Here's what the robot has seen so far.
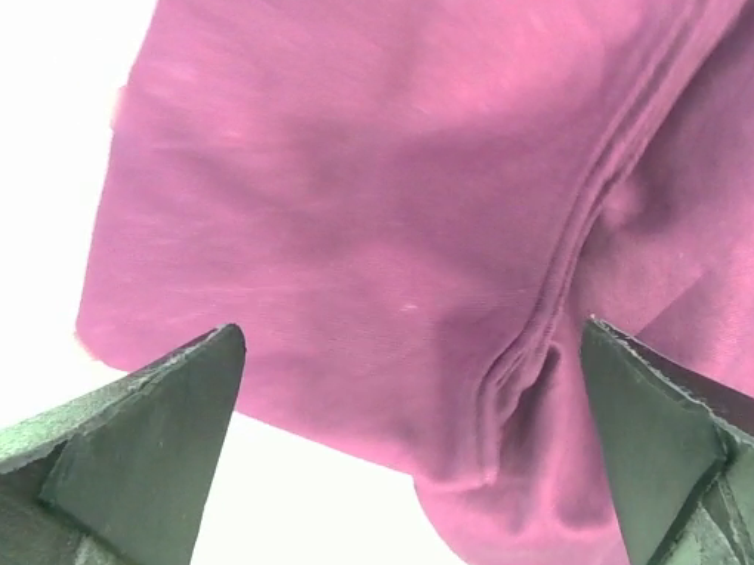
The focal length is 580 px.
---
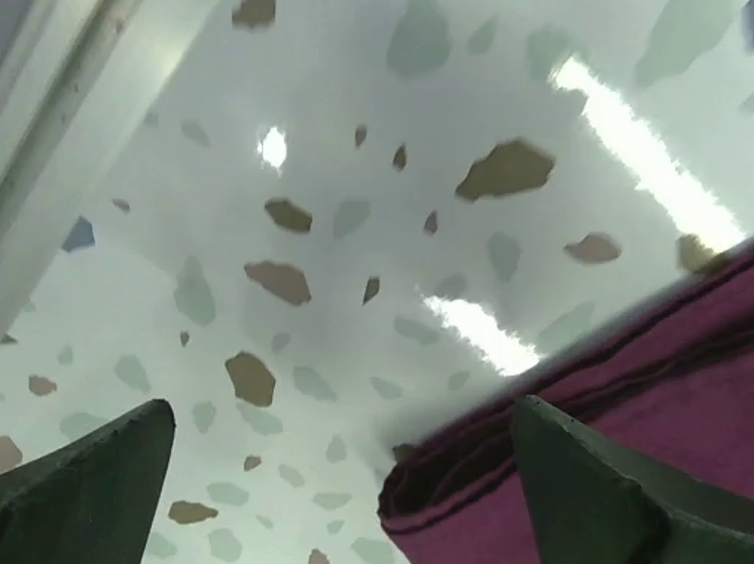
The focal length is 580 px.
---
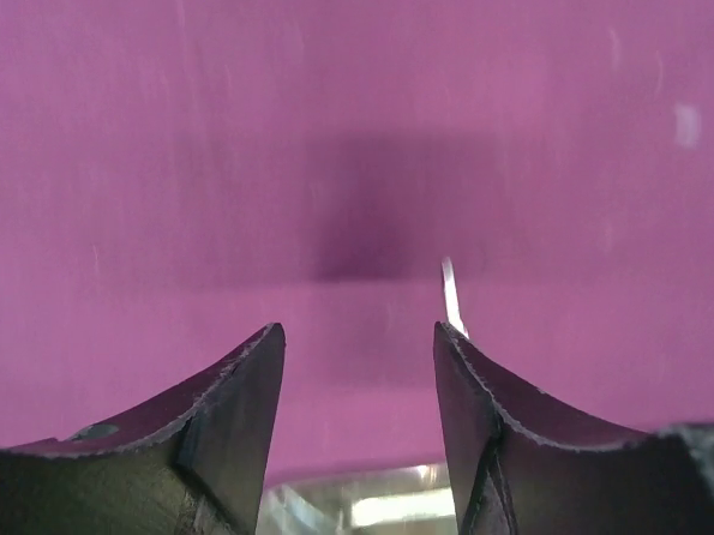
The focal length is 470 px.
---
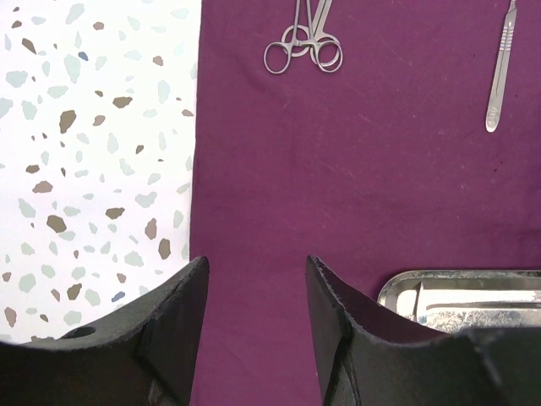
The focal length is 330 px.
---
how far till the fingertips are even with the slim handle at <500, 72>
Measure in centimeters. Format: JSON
{"value_cm": 20.2}
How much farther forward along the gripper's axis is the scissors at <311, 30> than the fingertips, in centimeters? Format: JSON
{"value_cm": 23.5}
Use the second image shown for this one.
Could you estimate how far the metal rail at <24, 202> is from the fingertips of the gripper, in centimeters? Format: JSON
{"value_cm": 11.6}
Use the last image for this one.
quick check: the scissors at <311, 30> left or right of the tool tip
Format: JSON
{"value": "right"}
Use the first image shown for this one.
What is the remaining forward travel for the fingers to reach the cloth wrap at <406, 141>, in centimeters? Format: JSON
{"value_cm": 8.1}
